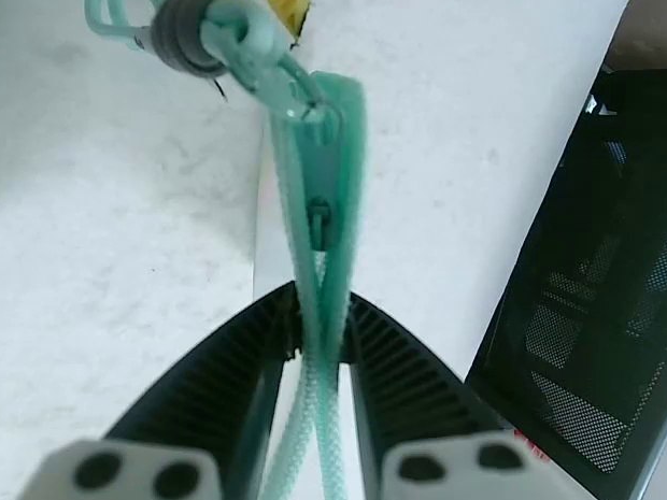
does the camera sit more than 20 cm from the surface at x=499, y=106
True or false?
true

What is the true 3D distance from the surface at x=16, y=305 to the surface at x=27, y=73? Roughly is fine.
11 cm

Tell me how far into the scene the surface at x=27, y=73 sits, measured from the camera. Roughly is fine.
21 cm

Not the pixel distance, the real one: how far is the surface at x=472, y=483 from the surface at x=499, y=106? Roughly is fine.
40 cm

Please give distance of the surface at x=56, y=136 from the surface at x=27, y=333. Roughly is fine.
10 cm

